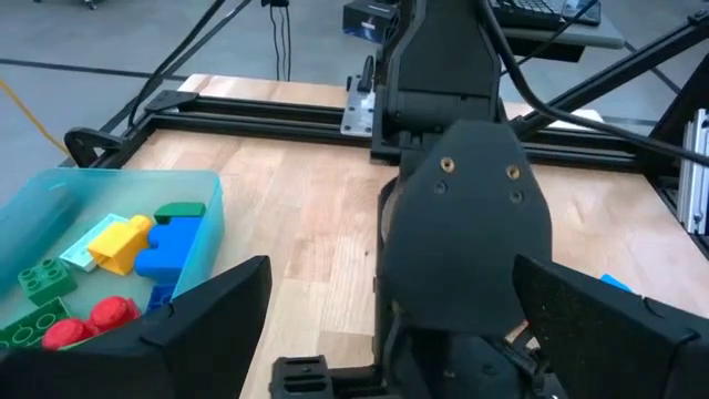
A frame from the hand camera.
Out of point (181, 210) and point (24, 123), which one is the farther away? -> Point (24, 123).
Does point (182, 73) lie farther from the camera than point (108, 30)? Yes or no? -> No.
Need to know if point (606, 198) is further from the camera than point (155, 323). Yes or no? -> Yes.
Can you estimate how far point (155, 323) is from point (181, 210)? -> Approximately 34 cm.
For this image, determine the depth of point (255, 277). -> Approximately 9 cm.
